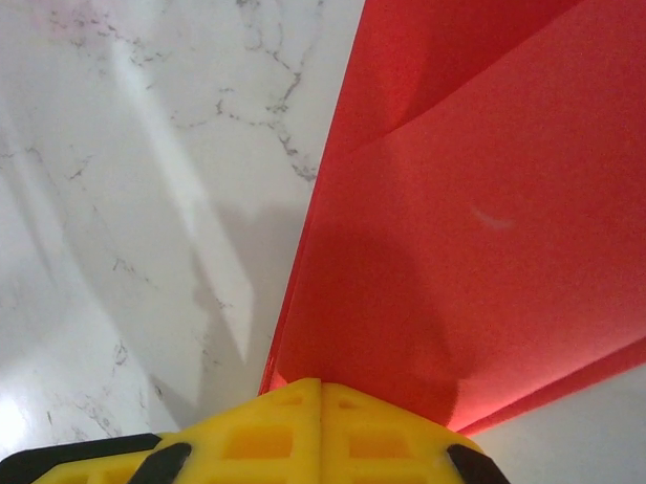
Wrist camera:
What is the distance between the camera and the spot at [342, 112], in cm?
That's 7.6 cm.
What is the distance between the camera and the spot at [162, 315], in cm?
That's 13.3 cm.
What is the distance between the camera and the broad red panel at [488, 209], in cm?
That's 6.2 cm.
What is the distance between the camera and the spot at [475, 166], in cm?
That's 6.2 cm.
What is the distance between the camera and the spot at [187, 261], in cm?
That's 11.9 cm.
What is the distance between the camera and the spot at [124, 199], in cm?
That's 13.6 cm.
How much farther from the viewer is the spot at [52, 85] than the spot at [330, 442], in cm?
My estimate is 9.0 cm.
Measure the broad red panel at [488, 209] to the spot at [52, 85], straight line. (Unit: cm)
Just about 16.6 cm.
